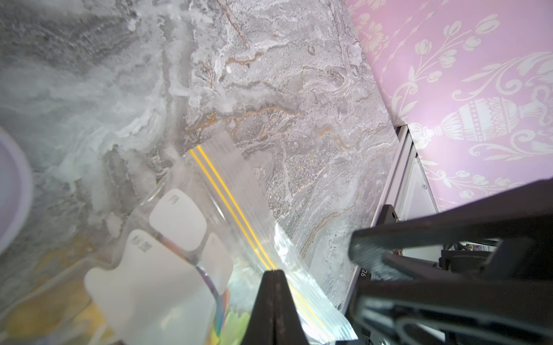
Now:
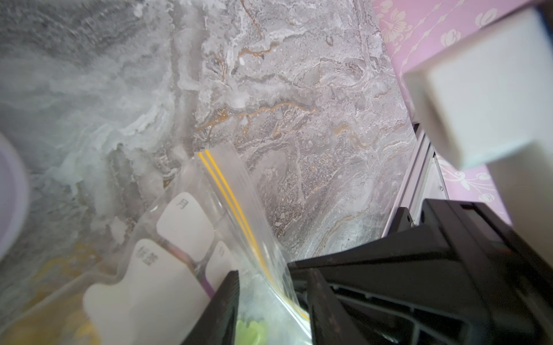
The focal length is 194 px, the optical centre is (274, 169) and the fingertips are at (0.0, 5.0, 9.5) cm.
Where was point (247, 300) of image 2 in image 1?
[238, 293]
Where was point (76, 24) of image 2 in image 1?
[75, 38]
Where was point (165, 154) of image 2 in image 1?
[157, 154]
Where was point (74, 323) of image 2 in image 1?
[75, 307]
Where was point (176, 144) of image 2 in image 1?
[168, 145]
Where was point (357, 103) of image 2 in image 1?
[339, 107]
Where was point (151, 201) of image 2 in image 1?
[143, 197]
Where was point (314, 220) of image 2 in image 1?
[301, 216]
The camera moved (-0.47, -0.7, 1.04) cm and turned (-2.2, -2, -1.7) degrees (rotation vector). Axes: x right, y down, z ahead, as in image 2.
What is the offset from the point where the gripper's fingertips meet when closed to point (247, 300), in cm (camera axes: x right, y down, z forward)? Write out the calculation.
In image 1: (238, 293)
Lens distortion: small
Without the rotation = (238, 293) rotated by (2.2, 2, 1.7) degrees = (242, 281)
Shift in y = 281 − 300 = -19 px
Pixels from centre = 281 − 169 = 112 px
Depth = (focal length × move down − pixels from centre × move ahead) / shift = (194 × (-0.7) − 112 × 1.04) / (-19) = (-135.8 − 116.48) / (-19) = -252.28 / (-19) = 13.3 cm
Right of the camera ≈ -1.8 cm
Down from the camera ≈ 8.4 cm
Offset = (right, down, depth) − fingertips = (-1.8, 8.4, 13.3) − (0.0, 5.0, 9.5) = (-1.8, 3.4, 3.8) cm
If I closed now, would that point be between the fingertips? no
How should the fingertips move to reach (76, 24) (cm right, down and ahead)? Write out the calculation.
In image 1: (75, 38)
Lens distortion: small
Without the rotation = (75, 38) rotated by (2.2, 2, 1.7) degrees = (87, 26)
Shift in x = 87 − 76 = 11 px
Pixels from centre = 87 − 274 = -187 px
Depth = (focal length × move right − pixels from centre × move ahead) / shift = (194 × (-0.47) − (-187) × 1.04) / 11 = (-91.18 − (-194.48)) / 11 = 103.3 / 11 = 9.4 cm
Right of the camera ≈ -9.6 cm
Down from the camera ≈ -6.6 cm
Offset = (right, down, depth) − fingertips = (-9.6, -6.6, 9.4) − (0.0, 5.0, 9.5) = (-9.6, -11.6, -0.1) cm
If I closed now, would that point be between the fingertips? no
